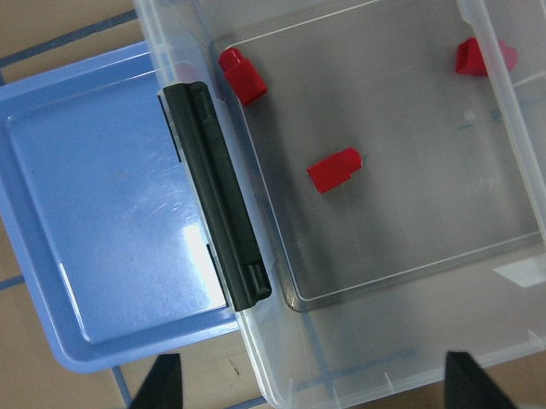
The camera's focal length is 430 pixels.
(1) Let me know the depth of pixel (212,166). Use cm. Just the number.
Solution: 33.0
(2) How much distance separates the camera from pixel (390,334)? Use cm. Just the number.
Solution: 51.7
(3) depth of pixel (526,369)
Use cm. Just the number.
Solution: 51.9
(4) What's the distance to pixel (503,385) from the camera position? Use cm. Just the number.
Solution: 52.1
